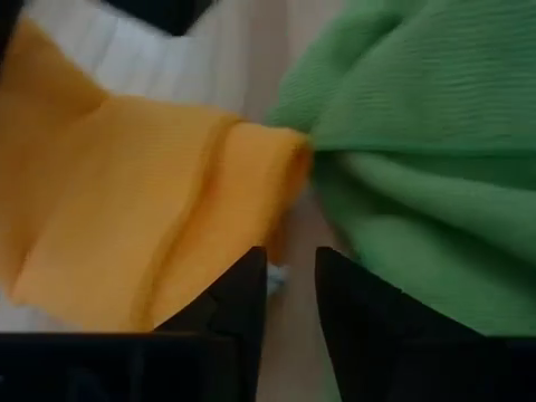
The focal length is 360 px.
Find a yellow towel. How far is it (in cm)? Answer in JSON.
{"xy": [98, 194], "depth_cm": 14.8}
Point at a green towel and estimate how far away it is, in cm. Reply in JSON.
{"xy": [451, 94], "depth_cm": 10.7}
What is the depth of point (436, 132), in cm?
11.0
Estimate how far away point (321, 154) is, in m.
0.146
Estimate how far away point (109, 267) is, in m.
0.129
